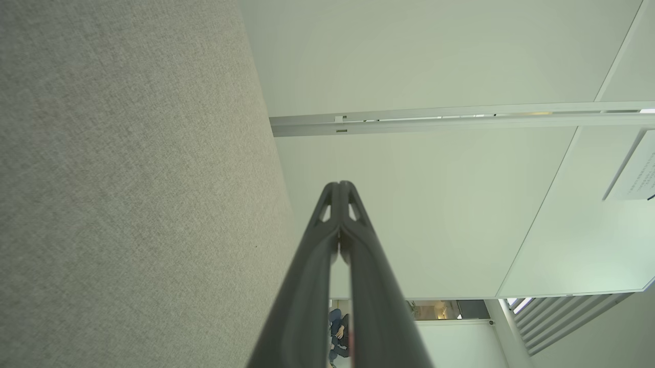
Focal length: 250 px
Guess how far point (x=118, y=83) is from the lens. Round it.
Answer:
approx. 15 cm
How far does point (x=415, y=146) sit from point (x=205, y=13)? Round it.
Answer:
approx. 67 cm
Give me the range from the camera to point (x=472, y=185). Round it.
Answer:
approx. 84 cm
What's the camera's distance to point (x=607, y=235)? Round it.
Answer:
approx. 89 cm
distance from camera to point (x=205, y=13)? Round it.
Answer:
approx. 24 cm
